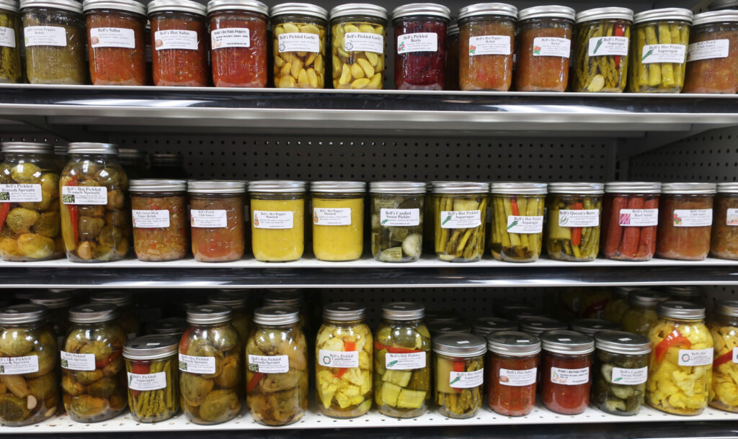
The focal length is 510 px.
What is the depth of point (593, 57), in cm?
72.9
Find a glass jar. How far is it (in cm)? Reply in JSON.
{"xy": [210, 367], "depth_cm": 73.1}
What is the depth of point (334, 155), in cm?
99.1
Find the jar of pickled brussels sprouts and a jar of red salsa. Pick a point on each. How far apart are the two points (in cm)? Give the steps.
Jar of pickled brussels sprouts: pixel (94, 364), depth ≈ 74.1 cm
Jar of red salsa: pixel (512, 372), depth ≈ 76.2 cm
Gap across the image ≈ 61.9 cm
Depth gap = 76.2 − 74.1 = 2.1 cm
Straight-line distance = √(gap across the image² + depth gap²) = √(61.9² + 2.1²) = 61.9 cm
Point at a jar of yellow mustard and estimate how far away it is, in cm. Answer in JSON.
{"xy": [277, 220], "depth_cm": 73.1}
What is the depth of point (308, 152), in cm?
98.7
